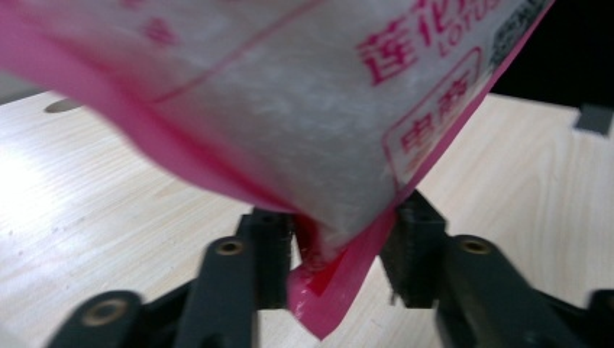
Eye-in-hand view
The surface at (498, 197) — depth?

It's 188mm away.

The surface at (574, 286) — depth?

It's 140mm away.

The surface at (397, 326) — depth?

It's 132mm away.

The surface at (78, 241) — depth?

It's 185mm away.

